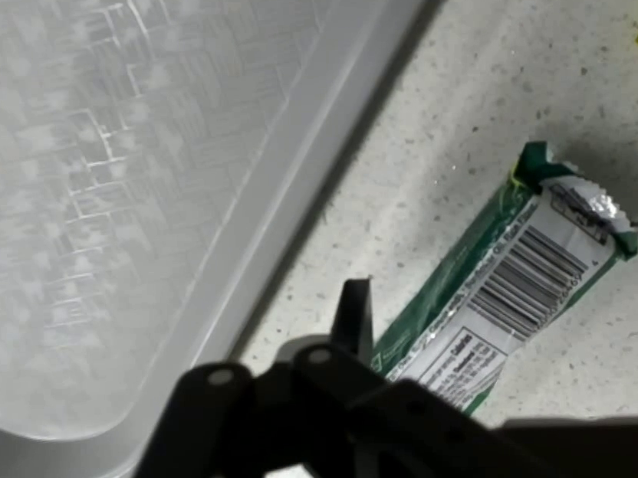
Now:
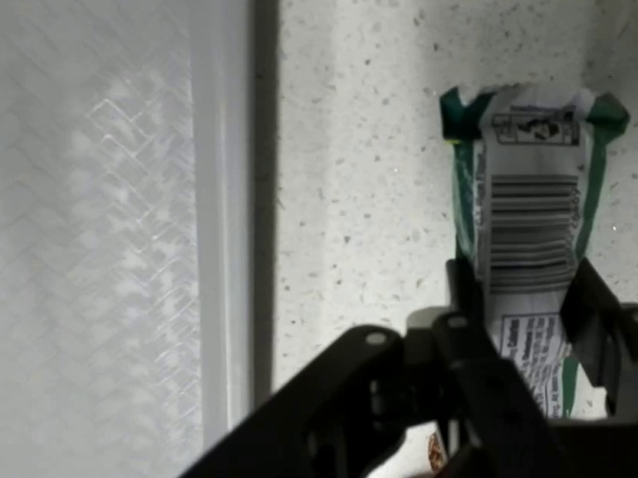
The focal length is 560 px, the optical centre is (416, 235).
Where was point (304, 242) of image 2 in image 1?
[329, 262]
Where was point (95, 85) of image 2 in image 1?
[205, 29]
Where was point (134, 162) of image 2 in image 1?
[204, 119]
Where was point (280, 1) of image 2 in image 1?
[424, 36]
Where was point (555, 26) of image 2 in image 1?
out of view
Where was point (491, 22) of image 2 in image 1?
[604, 145]
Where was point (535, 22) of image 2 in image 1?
out of view
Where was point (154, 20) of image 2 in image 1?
out of view
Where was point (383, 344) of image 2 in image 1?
on the gripper
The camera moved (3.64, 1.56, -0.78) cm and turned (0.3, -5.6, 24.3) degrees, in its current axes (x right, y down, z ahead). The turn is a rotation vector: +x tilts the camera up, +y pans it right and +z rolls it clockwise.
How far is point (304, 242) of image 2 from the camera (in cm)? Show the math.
Same point in image 1: (329, 262)
Lens distortion: small
Corrected for the turn = (329, 262) rotated by (-0.3, 5.6, -24.3) degrees = (402, 286)
Parallax in x = 402 − 304 = 98 px
Pixels from centre = 402 − 416 = -14 px
Depth = (focal length × move right − pixels from centre × move ahead) / parallax = (560 × 3.64 − (-14) × (-0.78)) / 98 = (2038.4 − 10.92) / 98 = 2027.48 / 98 = 20.7 cm
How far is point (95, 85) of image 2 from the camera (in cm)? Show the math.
Same point in image 1: (205, 29)
Lens distortion: small
Corrected for the turn = (205, 29) rotated by (-0.3, 5.6, -24.3) degrees = (202, 130)
Parallax in x = 202 − 95 = 107 px
Pixels from centre = 202 − 416 = -214 px
Depth = (focal length × move right − pixels from centre × move ahead) / parallax = (560 × 3.64 − (-214) × (-0.78)) / 107 = (2038.4 − 166.92) / 107 = 1871.48 / 107 = 17.5 cm
